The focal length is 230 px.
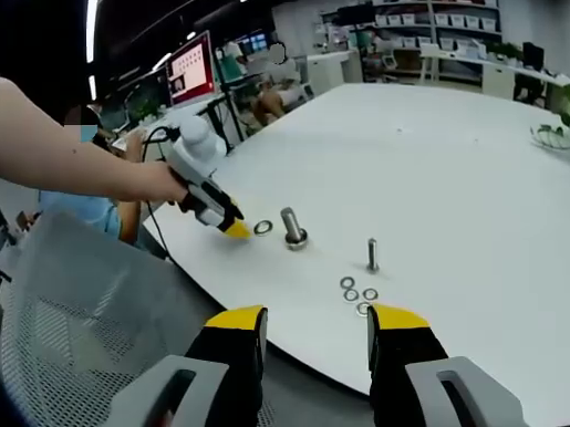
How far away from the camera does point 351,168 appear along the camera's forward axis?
1.572 ft

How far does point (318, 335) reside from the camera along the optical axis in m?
0.25

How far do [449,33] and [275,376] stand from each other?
5487 millimetres

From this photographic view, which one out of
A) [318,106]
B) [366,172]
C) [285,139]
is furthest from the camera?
[318,106]

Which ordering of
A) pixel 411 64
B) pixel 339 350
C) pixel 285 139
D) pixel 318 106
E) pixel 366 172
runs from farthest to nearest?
1. pixel 411 64
2. pixel 318 106
3. pixel 285 139
4. pixel 366 172
5. pixel 339 350

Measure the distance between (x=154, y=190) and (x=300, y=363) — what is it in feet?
0.93

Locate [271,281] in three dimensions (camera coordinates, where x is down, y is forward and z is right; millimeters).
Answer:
(97, 326, -20)

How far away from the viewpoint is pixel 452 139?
46.3 cm

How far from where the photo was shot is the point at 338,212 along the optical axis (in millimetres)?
391

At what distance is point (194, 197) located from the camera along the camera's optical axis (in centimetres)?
31.2

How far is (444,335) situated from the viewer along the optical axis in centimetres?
19.0

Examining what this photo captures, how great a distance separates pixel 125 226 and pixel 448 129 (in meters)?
0.95

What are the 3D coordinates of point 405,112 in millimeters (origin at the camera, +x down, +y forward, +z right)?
(-338, 651, 396)

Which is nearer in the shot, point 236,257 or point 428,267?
point 428,267

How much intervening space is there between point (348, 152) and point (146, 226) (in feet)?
1.84

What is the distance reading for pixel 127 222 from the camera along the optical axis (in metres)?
0.57

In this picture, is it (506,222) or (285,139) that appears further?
(285,139)

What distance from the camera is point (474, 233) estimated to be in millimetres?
266

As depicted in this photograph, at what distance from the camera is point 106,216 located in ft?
1.65

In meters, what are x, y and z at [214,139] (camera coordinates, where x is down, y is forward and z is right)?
(-0.094, 0.284, -0.094)

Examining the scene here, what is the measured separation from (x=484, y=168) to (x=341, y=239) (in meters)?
0.36

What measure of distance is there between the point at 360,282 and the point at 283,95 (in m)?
2.48

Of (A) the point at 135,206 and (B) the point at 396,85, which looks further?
(B) the point at 396,85
